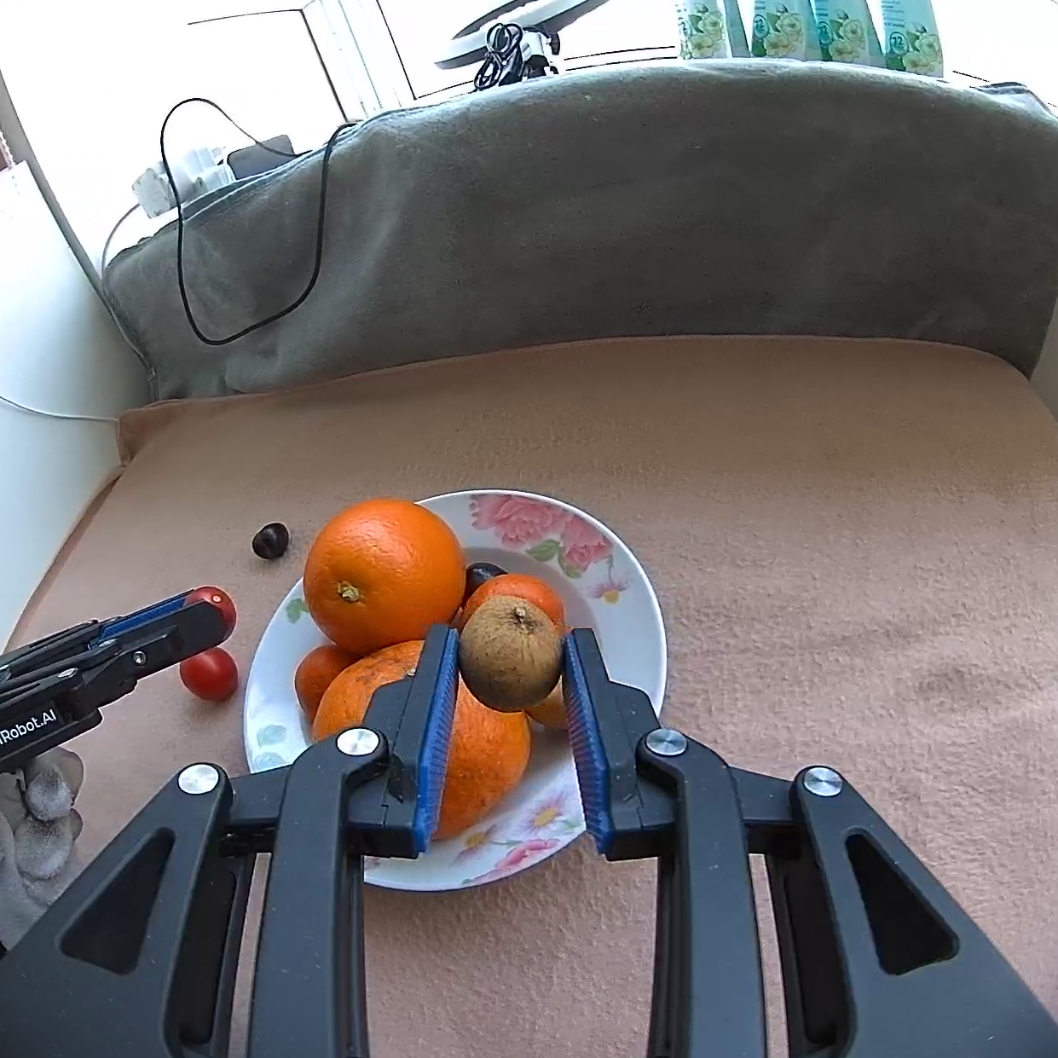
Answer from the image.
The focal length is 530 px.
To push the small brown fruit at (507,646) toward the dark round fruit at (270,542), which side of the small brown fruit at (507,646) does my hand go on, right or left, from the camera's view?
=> Right
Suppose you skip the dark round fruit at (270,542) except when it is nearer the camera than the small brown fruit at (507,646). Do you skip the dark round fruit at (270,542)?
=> Yes
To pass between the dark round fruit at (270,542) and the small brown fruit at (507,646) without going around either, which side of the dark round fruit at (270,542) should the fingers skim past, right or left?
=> Right
